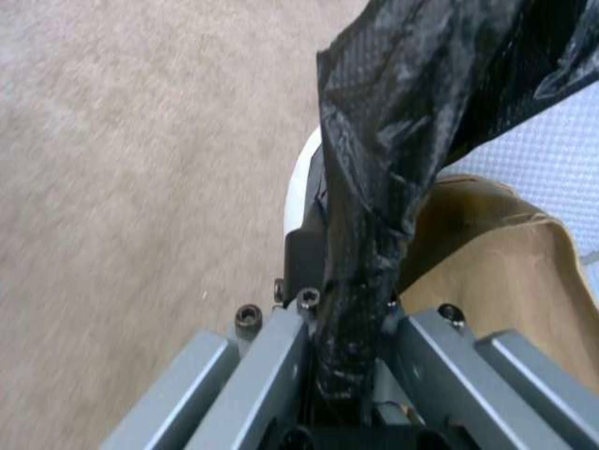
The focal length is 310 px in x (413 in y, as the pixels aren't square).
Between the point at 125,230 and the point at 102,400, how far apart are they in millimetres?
185

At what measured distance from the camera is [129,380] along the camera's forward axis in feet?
1.320

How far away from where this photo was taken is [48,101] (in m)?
0.500

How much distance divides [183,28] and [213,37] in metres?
0.069

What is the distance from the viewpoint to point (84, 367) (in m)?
0.387

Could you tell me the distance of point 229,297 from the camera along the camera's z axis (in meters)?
0.505

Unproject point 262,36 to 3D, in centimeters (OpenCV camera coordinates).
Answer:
(-9.3, -37.6, 82.3)

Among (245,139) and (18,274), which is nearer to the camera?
(18,274)

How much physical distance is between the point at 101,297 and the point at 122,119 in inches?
9.94

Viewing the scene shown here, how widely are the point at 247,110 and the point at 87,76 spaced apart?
0.987 ft

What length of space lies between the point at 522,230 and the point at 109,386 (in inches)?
17.86

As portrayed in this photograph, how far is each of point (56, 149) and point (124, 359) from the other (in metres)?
0.273

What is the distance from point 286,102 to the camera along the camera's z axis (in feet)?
2.490

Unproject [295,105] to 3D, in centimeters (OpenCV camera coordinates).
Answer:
(-0.5, -22.2, 77.1)

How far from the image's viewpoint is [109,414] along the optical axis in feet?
1.245

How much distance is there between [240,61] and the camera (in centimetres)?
74.4

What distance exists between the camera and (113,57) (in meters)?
0.590

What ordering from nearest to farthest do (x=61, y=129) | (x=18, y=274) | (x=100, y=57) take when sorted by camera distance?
(x=18, y=274) → (x=61, y=129) → (x=100, y=57)

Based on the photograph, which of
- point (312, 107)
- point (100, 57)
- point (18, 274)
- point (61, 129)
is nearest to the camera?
point (18, 274)

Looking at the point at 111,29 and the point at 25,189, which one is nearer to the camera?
the point at 25,189

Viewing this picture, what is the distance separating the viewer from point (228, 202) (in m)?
0.575

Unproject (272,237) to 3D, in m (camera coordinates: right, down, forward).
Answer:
(-0.048, 0.021, 0.586)

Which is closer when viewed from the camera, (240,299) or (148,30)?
(240,299)
